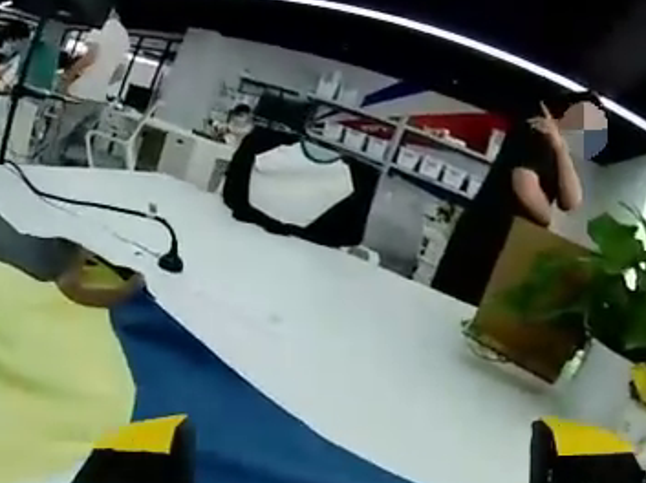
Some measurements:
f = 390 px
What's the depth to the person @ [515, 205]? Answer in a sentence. It's about 1.29 m away.
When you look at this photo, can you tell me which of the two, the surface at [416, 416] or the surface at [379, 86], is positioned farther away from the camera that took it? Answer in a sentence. My answer is the surface at [379, 86].
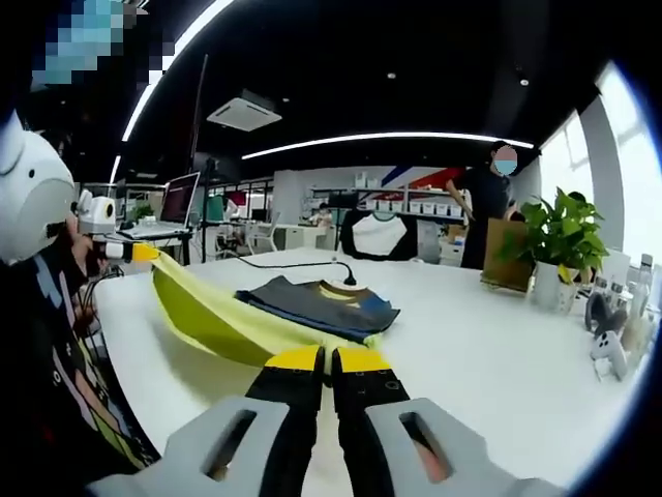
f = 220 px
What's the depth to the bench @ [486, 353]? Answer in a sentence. It's about 0.25 m away.
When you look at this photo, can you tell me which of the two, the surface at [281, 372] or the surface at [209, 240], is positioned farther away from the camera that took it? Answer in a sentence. My answer is the surface at [209, 240].
